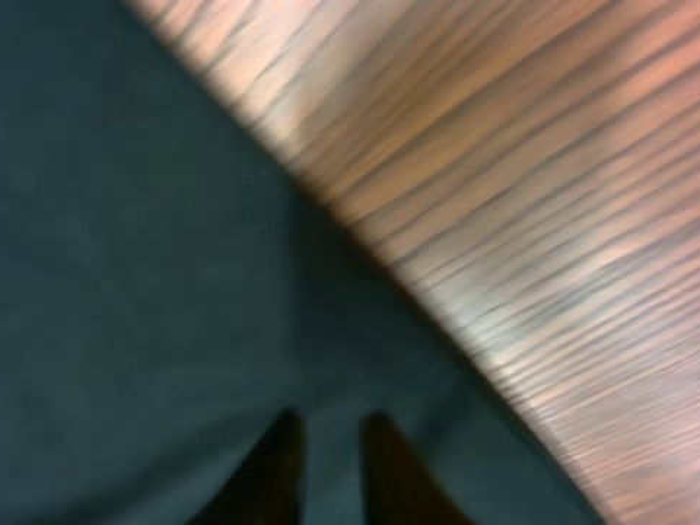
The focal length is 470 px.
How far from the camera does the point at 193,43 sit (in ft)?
0.419

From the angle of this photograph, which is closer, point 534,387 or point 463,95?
point 463,95

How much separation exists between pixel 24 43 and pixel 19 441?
0.594ft

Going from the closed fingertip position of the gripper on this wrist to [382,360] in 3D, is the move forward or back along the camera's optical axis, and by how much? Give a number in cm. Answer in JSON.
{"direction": "forward", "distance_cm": 7.6}

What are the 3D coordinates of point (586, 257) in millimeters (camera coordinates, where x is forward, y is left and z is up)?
(144, -71, 2)

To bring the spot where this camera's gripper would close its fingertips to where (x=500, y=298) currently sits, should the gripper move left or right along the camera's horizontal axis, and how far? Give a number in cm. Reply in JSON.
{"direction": "right", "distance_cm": 5.2}

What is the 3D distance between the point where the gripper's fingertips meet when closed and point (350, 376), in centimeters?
8.1

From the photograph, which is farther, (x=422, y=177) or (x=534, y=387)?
(x=534, y=387)

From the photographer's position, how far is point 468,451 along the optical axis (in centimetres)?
18.6

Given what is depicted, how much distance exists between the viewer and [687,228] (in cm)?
13.7

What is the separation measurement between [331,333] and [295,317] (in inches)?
0.55

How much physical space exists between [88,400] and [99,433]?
0.78 inches

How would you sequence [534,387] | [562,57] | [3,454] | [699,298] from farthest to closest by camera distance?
[3,454], [534,387], [699,298], [562,57]

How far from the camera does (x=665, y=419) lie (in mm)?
169

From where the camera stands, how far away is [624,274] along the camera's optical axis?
0.478 feet

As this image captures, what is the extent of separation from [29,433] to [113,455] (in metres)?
0.041

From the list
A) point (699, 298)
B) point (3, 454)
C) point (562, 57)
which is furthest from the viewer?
point (3, 454)

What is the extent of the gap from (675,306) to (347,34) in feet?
0.418

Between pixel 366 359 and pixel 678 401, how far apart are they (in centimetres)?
10.7

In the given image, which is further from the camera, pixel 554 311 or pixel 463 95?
pixel 554 311

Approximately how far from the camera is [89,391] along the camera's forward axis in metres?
0.195

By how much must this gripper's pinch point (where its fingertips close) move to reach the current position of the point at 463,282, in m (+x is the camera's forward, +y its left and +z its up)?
(0.058, -0.040, 0.028)

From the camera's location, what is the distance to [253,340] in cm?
17.3

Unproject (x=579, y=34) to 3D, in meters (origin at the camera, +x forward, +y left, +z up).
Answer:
(0.118, -0.057, 0.056)

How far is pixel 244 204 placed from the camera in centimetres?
14.8

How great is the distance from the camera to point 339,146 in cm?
13.7

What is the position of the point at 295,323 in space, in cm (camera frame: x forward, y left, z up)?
(16.7, 1.9, -2.1)
